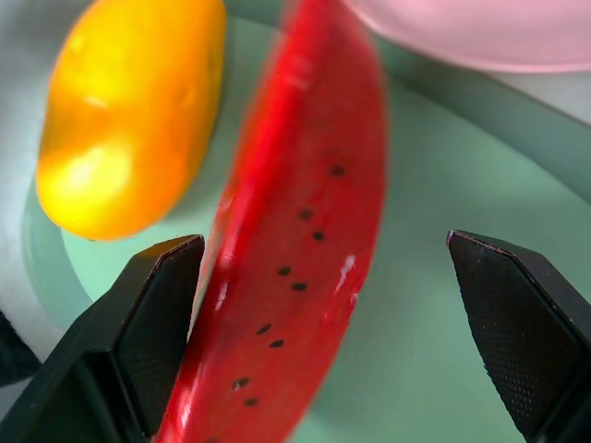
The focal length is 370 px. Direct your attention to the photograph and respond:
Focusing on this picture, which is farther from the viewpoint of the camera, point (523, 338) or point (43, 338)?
point (43, 338)

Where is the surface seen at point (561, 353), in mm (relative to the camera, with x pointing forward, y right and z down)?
(60, 45, 22)

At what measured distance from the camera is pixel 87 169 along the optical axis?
0.430ft

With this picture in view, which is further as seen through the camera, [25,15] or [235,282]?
[25,15]

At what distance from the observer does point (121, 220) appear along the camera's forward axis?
14.0 cm

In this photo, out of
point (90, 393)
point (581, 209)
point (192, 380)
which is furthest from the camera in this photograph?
point (581, 209)

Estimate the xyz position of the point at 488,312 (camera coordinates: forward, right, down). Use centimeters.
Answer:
(8.1, 4.4, 2.1)

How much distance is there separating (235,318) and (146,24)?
0.348 feet

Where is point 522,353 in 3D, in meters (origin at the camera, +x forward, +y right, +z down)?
(0.070, 0.045, 0.026)

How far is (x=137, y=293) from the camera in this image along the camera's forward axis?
6.5 centimetres

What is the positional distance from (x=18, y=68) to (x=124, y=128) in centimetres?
16.1

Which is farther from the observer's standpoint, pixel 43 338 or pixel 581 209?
pixel 43 338

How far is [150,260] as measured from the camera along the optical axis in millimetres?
74

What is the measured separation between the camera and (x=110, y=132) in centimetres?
12.9

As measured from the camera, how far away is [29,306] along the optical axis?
0.686 ft

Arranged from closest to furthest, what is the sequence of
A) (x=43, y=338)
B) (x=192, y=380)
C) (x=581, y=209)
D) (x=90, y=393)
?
(x=90, y=393), (x=192, y=380), (x=581, y=209), (x=43, y=338)

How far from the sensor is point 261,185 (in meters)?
0.079

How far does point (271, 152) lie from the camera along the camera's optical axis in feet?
0.251

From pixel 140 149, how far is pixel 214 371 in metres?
0.087

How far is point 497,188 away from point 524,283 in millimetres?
73

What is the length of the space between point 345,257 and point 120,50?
0.342 ft

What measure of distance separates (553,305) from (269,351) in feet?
0.204

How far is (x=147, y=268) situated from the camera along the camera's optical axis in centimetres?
7.1
